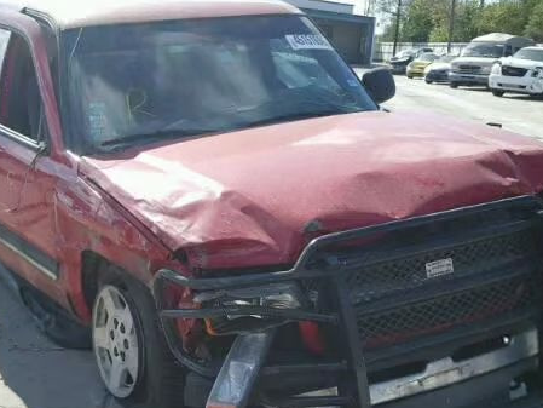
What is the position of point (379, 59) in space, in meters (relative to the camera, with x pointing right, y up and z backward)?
(10.14, 13.57, -78.68)

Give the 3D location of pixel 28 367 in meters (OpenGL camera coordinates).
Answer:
(-1.35, -0.91, -4.50)

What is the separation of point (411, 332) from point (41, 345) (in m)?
2.52

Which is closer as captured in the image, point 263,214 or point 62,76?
point 263,214

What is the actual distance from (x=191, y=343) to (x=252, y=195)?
0.62m

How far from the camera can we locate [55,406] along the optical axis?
4.04 m

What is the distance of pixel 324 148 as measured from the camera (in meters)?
3.70

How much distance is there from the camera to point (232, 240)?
2.98m

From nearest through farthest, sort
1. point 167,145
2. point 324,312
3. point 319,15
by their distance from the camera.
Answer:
point 324,312 → point 167,145 → point 319,15

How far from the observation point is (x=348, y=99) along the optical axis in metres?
4.78

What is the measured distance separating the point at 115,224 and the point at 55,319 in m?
1.53

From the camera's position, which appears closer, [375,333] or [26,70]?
[375,333]

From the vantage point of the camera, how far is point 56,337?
4.57 metres

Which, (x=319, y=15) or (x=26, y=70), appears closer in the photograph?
(x=26, y=70)

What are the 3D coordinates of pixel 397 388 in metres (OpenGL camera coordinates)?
(0.48, -0.69, -3.11)

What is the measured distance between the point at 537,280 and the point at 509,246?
0.65 feet

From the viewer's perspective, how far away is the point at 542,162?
3758 millimetres

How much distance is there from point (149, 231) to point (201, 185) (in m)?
0.28

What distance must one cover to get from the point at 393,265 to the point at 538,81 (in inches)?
1032

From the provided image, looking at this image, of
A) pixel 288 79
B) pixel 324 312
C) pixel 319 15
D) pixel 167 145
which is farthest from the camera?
pixel 319 15

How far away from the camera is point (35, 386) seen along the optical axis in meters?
4.26

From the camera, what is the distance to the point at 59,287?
421 centimetres

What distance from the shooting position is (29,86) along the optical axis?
463cm
